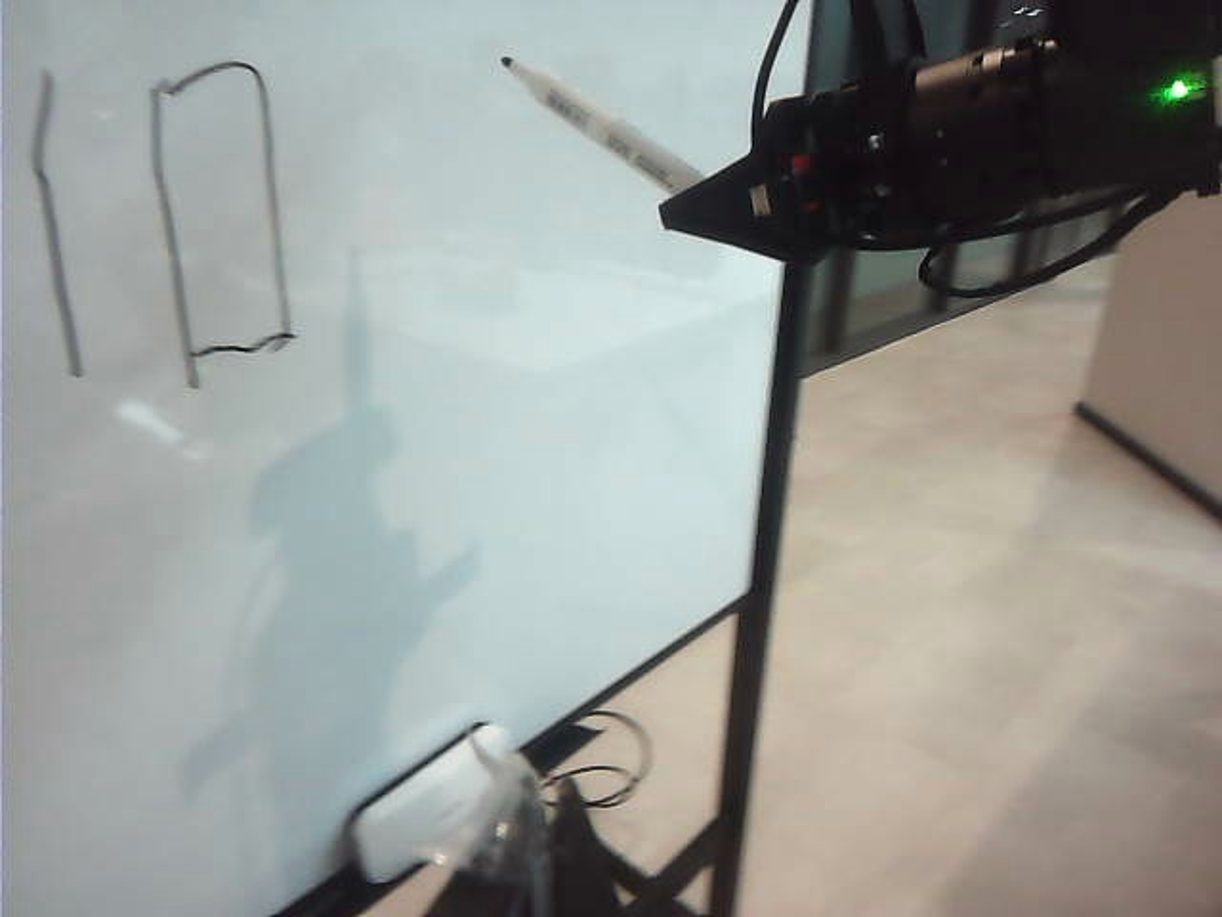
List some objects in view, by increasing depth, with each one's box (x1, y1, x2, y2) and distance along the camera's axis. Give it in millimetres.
white whiteboard eraser: [349, 724, 514, 883]; 607 mm
whiteboard: [4, 0, 779, 917]; 615 mm

